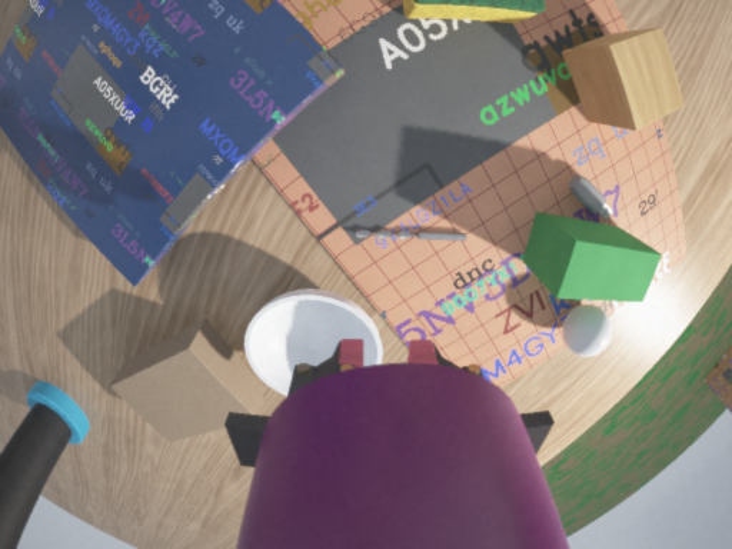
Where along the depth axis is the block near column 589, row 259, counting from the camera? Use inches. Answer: about 6.6in
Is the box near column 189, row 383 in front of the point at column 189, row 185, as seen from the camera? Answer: no
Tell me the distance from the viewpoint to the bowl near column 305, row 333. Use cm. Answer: about 23.6cm
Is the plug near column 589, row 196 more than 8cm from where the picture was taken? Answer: yes
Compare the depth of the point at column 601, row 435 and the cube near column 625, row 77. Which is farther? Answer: the point at column 601, row 435
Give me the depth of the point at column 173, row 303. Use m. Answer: about 0.230m
